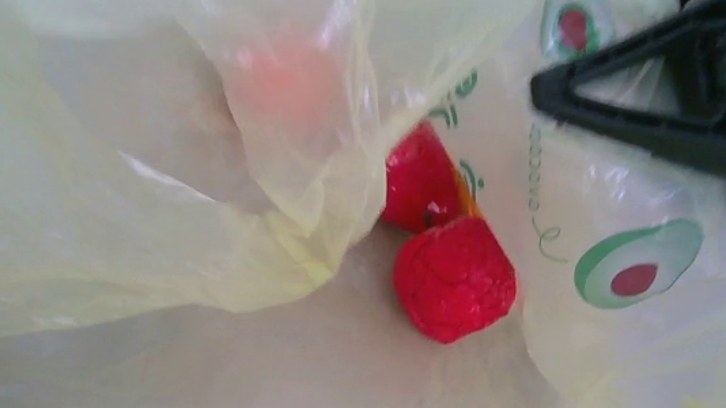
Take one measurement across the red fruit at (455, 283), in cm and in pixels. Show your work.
Physical span ~ 6.0 cm
Opposite edges: (429, 230), (479, 330)
Span in pixels = sqrt((479 - 429)**2 + (330 - 230)**2) = 112 px
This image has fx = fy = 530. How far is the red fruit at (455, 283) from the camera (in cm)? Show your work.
Distance = focal length * physical span / span in pixels = 530 * 6.0 / 112 = 28.4 cm
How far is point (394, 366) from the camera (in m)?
0.294
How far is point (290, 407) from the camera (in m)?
0.259
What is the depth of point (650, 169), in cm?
19.9
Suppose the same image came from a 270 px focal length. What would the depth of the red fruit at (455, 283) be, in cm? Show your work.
Distance = focal length * physical span / span in pixels = 270 * 6.0 / 112 = 14.5 cm
